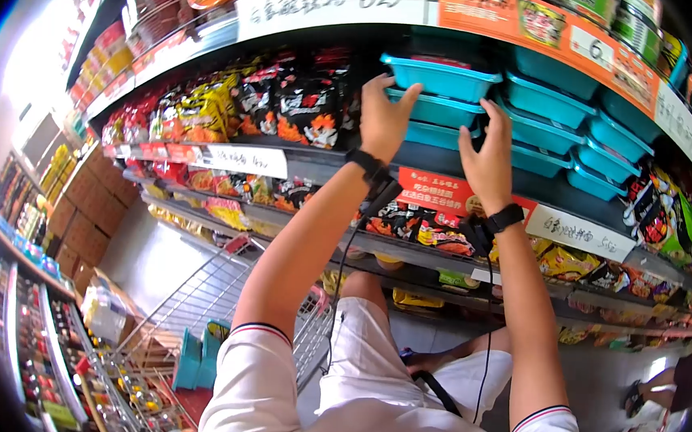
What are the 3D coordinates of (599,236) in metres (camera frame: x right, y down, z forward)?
(0.484, 0.031, 0.286)

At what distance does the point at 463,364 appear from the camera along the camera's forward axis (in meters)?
0.562

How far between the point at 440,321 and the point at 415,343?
185 mm

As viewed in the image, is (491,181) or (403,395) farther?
(403,395)

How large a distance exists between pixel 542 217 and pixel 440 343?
918mm

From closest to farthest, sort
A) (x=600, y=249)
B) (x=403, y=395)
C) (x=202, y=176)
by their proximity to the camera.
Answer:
(x=600, y=249)
(x=403, y=395)
(x=202, y=176)

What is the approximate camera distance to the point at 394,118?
12.79 inches

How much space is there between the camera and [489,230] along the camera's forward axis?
31.5 centimetres

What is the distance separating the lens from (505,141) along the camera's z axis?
0.290 meters

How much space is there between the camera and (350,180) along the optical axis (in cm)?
30.2

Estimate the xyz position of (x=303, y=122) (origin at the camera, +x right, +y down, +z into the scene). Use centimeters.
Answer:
(-8.1, -17.9, 44.6)

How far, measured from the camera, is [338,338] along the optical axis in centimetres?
60.2

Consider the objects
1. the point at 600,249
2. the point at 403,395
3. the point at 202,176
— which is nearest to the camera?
the point at 600,249

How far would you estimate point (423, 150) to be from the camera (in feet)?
1.453

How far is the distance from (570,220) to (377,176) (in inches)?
14.33

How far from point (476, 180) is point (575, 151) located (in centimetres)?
28.5

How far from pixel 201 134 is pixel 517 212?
0.694m

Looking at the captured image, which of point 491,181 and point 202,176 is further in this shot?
point 202,176

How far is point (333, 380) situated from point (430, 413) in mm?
278

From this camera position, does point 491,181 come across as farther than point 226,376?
Yes

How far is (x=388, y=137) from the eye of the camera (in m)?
0.321

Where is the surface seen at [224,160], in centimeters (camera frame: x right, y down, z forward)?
(-30.8, -14.2, 56.7)

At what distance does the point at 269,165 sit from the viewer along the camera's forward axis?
509mm
